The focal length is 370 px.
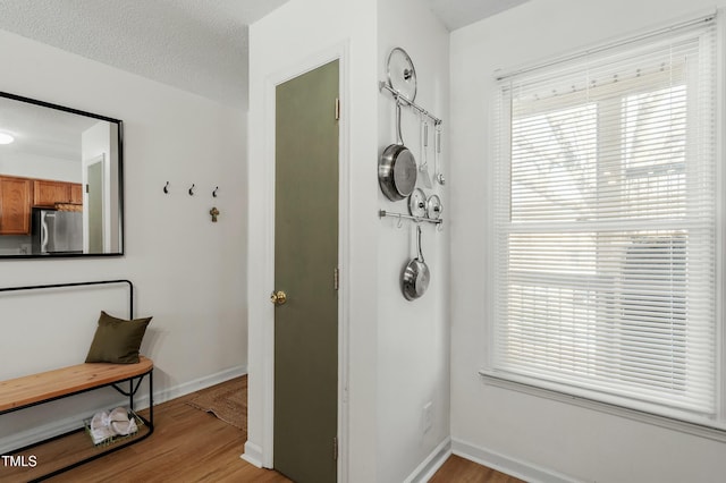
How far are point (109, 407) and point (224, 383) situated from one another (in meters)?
0.85

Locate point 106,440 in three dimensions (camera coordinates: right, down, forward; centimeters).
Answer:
(-155, 120, 223)

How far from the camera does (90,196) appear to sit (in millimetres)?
2473

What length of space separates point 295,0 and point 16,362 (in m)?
2.60

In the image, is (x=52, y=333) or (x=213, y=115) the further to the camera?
(x=213, y=115)

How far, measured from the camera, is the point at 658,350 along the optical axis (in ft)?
5.32

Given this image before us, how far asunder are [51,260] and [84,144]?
779mm

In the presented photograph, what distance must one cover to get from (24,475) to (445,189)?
2.72 meters

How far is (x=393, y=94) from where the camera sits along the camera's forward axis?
1.68 metres

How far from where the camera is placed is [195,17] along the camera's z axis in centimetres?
205

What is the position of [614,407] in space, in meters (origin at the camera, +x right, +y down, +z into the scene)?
(1.15, 0.76, 1.71)

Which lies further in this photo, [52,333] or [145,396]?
[145,396]

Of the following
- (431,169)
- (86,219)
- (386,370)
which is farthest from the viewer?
(86,219)

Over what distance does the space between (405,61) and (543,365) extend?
1.67m

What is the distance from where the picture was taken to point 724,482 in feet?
4.95

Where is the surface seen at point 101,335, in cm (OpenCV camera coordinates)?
(-170, 61, 241)

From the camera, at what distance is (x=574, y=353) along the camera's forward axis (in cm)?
182

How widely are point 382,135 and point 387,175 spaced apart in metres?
0.18

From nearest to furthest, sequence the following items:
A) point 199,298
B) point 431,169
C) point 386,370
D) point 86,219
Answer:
point 386,370, point 431,169, point 86,219, point 199,298

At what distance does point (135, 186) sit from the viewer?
8.92ft

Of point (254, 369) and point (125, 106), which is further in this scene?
point (125, 106)

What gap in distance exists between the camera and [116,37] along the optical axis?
88.3 inches

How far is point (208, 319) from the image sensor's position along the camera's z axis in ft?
10.4
